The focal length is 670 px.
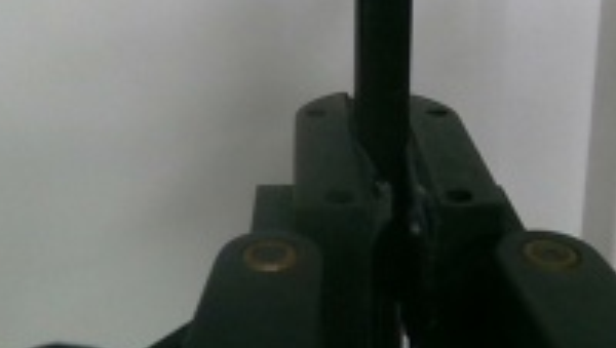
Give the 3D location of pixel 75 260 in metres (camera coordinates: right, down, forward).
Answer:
(-0.061, 0.022, 0.177)

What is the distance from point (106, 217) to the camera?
17.5 centimetres

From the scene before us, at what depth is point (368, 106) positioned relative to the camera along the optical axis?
0.299ft

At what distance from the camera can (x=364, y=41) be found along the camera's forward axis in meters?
0.088

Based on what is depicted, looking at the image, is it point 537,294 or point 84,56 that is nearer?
point 537,294

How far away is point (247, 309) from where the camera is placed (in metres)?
0.066

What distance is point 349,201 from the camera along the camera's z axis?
8.1 cm

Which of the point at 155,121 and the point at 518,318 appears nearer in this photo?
the point at 518,318

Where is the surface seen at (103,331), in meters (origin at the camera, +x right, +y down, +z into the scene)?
(-0.055, 0.042, 0.184)

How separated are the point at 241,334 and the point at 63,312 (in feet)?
0.441

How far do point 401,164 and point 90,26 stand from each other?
99mm

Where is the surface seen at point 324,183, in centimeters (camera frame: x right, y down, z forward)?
(0.2, 0.1, 8.4)

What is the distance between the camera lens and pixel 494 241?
0.263 feet

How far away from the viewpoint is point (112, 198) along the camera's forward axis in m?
0.173

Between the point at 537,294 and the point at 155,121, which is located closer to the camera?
the point at 537,294

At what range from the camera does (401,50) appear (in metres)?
0.088

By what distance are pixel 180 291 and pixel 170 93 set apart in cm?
5.4

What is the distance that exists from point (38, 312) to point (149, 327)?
1.15 inches

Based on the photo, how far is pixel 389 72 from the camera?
8.9 cm

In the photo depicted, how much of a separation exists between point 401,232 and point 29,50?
0.365 feet

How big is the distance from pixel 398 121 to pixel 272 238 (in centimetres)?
2.6
